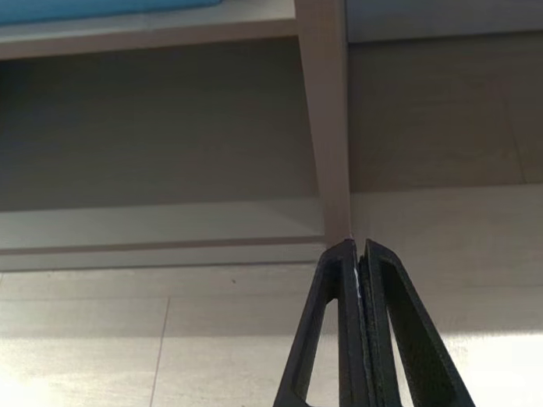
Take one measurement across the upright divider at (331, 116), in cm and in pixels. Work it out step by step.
Real size ≈ 4.3 cm
Edges: (308, 118), (347, 116)
Size in the image = √((347 − 308)² + (118 − 116)²) = 39 px
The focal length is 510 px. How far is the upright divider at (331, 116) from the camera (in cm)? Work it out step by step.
Depth = focal length × real size / size in the image = 510 × 4.3 / 39 = 56.2 cm
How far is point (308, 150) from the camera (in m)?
0.826
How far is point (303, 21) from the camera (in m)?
0.459
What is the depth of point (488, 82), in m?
0.967
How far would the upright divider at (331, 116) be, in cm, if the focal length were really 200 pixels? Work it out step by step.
Depth = focal length × real size / size in the image = 200 × 4.3 / 39 = 22.1 cm
